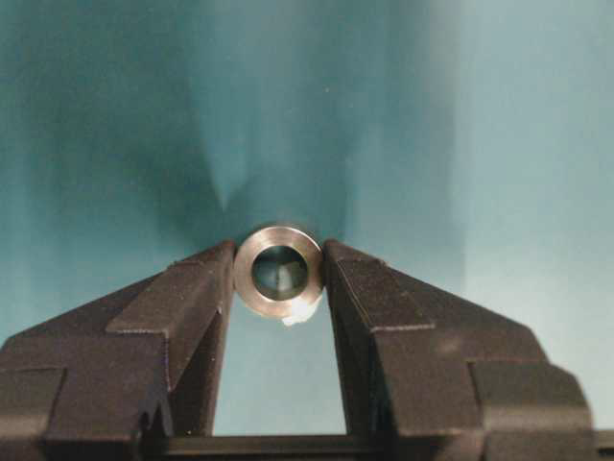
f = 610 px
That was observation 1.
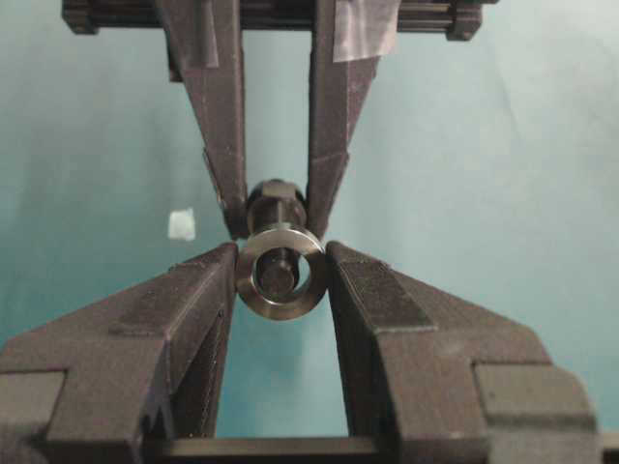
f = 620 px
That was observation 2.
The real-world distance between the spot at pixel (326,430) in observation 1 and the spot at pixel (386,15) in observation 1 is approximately 0.116 meters.
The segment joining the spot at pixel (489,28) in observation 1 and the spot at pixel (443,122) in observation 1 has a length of 0.026 meters.
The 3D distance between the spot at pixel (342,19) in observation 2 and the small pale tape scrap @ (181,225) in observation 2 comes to 0.158 meters.
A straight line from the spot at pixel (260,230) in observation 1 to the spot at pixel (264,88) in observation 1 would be 0.038 meters long.
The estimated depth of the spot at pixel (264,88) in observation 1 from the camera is 0.160 meters.
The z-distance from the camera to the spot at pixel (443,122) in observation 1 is 0.161 meters.
